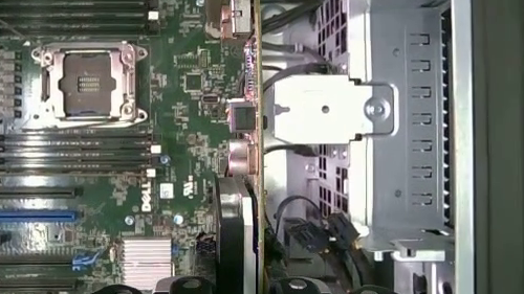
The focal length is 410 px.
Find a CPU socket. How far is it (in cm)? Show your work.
Position in the image: (88, 77)
Opposite edges: (41, 84), (135, 84)
Apparent size = 135 - 41 = 94 px
Real size ≈ 8.4 cm
Distance from the camera = focal length × real size / apparent size = 410 × 8.4 / 94 = 36.6 cm
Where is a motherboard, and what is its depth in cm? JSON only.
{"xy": [71, 150], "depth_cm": 36.4}
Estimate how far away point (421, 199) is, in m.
0.292
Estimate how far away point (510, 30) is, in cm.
22.4
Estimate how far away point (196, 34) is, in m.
0.370
